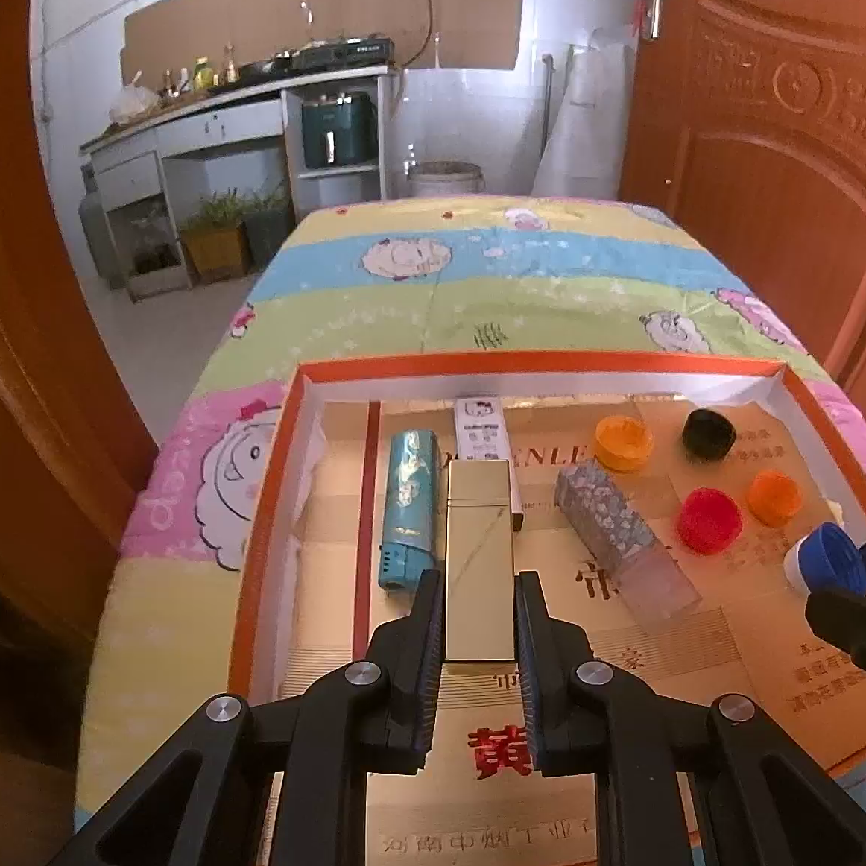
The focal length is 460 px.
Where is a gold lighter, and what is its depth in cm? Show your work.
Location: (480, 558)
Edges: (443, 560), (513, 560)
Size in the image = 513 - 443 = 70 px
Physical size: about 1.8 cm
Distance = focal length * physical size / size in the image = 460 * 1.8 / 70 = 11.8 cm
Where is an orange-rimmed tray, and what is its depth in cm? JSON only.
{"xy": [545, 364], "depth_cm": 24.5}
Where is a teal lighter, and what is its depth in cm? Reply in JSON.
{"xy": [408, 518], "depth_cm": 18.9}
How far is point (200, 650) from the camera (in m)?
0.15
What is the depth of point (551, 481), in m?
0.22
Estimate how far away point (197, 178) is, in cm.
132.5
